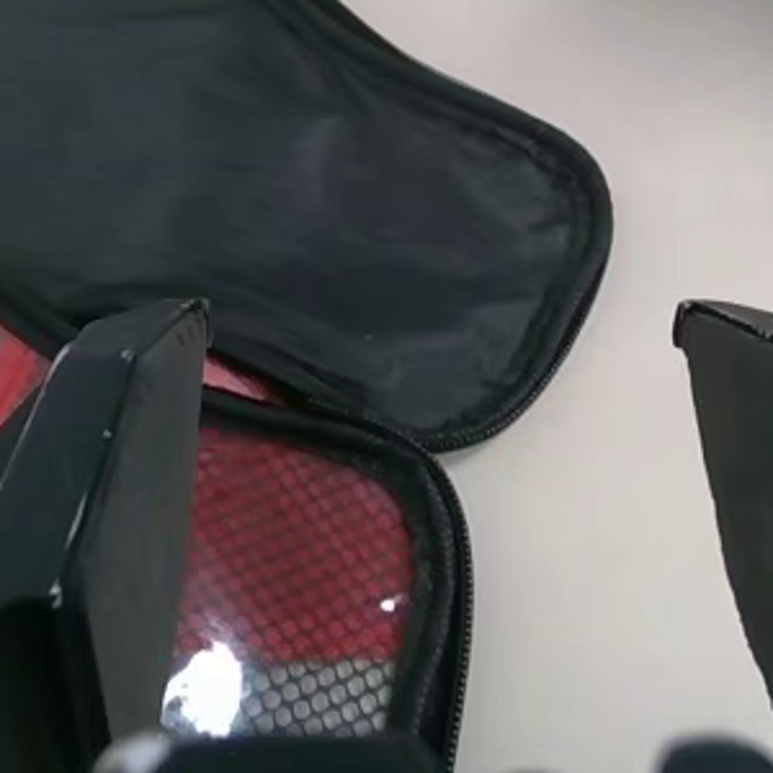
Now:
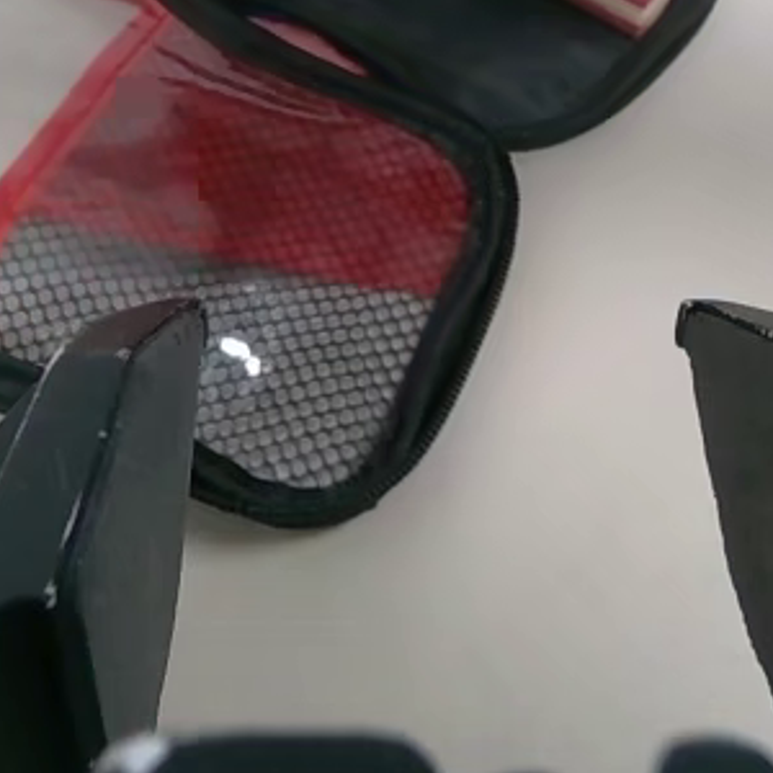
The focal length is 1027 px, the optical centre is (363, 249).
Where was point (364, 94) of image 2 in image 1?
[267, 422]
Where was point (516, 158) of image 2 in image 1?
[451, 469]
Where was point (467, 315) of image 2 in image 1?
[437, 682]
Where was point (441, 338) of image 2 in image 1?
[414, 718]
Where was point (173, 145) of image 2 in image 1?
hidden
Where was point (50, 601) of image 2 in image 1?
on the gripper
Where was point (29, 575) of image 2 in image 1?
on the gripper
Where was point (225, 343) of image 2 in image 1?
out of view
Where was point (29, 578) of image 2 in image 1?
on the gripper
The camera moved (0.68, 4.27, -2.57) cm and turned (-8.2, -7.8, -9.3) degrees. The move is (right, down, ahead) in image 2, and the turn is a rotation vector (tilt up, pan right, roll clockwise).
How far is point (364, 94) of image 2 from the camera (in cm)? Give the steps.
In image 1: (267, 422)
Lens distortion: small
Without the rotation = (267, 422) rotated by (8.2, 7.8, 9.3) degrees = (393, 267)
Parallax in y = 267 − 94 = 173 px
Pixels from centre = 267 − 249 = 18 px
Depth = (focal length × move down − pixels from centre × move ahead) / parallax = (1027 × 4.27 − 18 × (-2.57)) / 173 = (4385.29 − (-46.26)) / 173 = 4431.55 / 173 = 25.6 cm
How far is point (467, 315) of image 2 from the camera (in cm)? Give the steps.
In image 1: (437, 682)
Lens distortion: small
Without the rotation = (437, 682) rotated by (8.2, 7.8, 9.3) degrees = (515, 540)
Parallax in y = 540 − 315 = 225 px
Pixels from centre = 540 − 249 = 291 px
Depth = (focal length × move down − pixels from centre × move ahead) / parallax = (1027 × 4.27 − 291 × (-2.57)) / 225 = (4385.29 − (-747.87)) / 225 = 5133.16 / 225 = 22.8 cm
